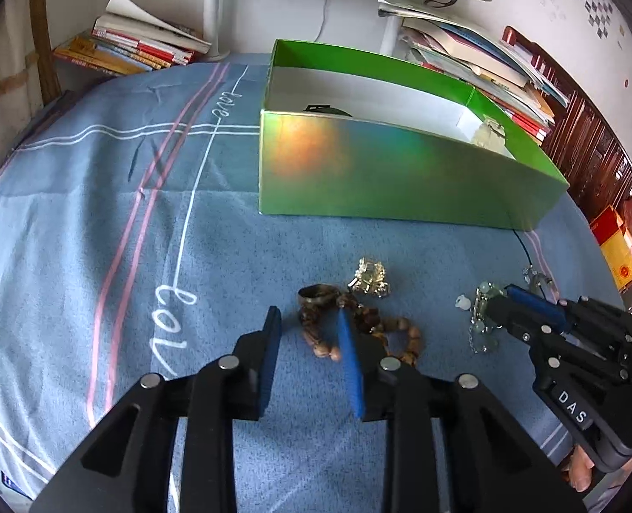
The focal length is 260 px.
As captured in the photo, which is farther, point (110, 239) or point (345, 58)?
point (345, 58)

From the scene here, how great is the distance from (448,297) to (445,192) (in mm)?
70

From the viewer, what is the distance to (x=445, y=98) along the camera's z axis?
0.920 feet

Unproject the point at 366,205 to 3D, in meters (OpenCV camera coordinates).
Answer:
(0.033, -0.033, 0.165)

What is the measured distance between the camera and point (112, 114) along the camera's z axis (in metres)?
0.219

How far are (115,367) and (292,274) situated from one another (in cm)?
11.5

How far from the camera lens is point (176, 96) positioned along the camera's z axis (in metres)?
0.252

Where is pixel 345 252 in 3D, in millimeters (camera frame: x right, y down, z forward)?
(18, -3, 162)

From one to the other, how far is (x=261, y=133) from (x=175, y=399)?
0.117m

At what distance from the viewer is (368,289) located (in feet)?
0.451

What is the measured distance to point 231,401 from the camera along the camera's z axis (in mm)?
65

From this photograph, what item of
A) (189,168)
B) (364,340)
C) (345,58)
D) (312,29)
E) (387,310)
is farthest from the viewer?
(312,29)

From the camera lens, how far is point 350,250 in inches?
6.42

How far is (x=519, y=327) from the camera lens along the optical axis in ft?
0.376

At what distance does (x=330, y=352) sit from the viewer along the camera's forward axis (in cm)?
12.3

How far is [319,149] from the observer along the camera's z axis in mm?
125

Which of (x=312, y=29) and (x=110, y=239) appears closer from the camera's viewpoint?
(x=110, y=239)

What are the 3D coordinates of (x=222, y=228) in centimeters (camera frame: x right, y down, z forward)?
(-5.9, -1.7, 15.7)

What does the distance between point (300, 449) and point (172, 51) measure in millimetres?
520

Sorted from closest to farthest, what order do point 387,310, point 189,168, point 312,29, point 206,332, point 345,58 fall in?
point 206,332 → point 387,310 → point 189,168 → point 345,58 → point 312,29

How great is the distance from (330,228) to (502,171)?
0.131 metres

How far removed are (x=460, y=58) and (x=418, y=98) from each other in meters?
0.108

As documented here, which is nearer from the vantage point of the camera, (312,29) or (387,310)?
(387,310)
